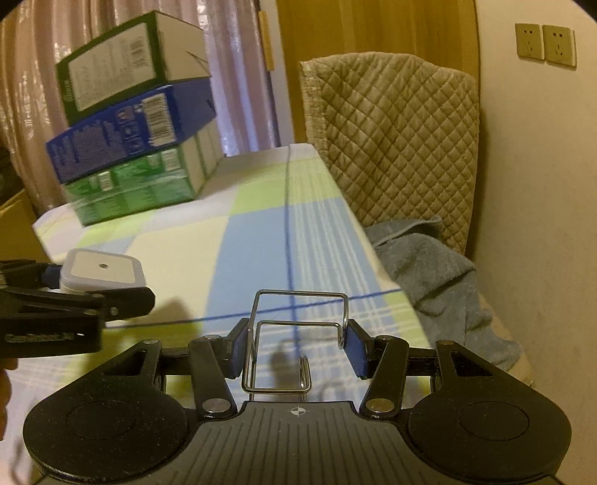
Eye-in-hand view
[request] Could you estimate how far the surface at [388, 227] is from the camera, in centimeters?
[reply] Approx. 58.7 centimetres
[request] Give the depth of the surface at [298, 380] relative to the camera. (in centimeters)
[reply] Approx. 17.0 centimetres
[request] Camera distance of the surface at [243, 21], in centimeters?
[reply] Approx. 95.7 centimetres
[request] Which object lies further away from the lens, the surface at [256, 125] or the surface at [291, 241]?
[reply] The surface at [256, 125]
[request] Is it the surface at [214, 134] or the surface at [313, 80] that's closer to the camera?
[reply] The surface at [313, 80]
